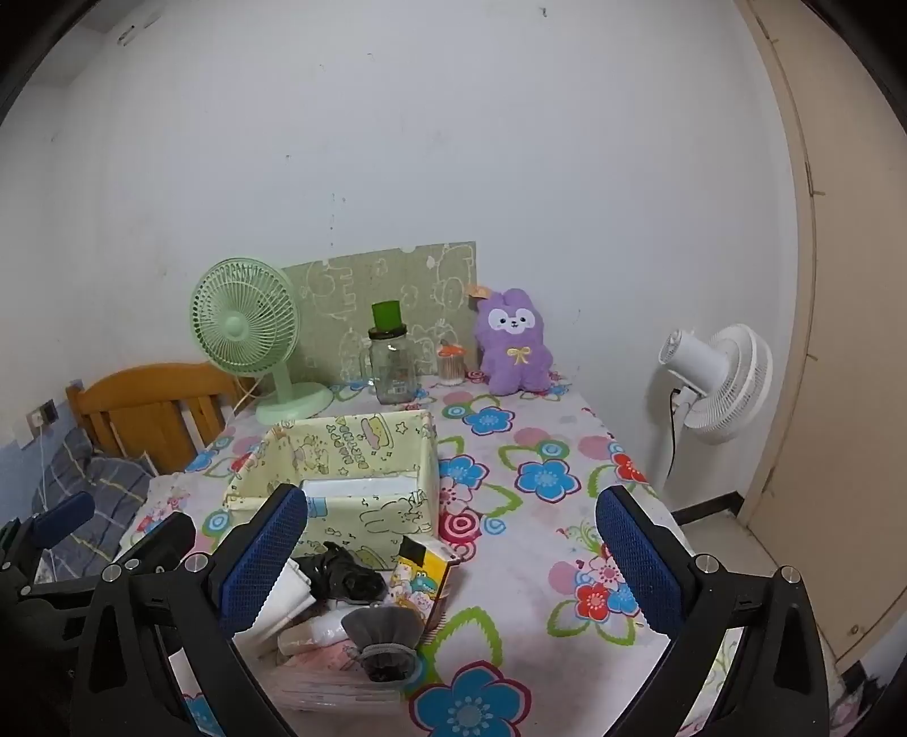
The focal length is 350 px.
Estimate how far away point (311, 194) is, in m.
0.617
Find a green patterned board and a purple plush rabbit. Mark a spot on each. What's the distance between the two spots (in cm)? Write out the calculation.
Green patterned board: at (338, 290), depth ≈ 70.5 cm
Purple plush rabbit: at (517, 361), depth ≈ 62.5 cm
Gap across the image ≈ 39.7 cm
Depth gap = 70.5 - 62.5 = 8.0 cm
Total distance = √(gap across the image² + depth gap²) = √(39.7² + 8.0²) = 40.5 cm
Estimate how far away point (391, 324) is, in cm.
60.7
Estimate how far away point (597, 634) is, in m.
0.211
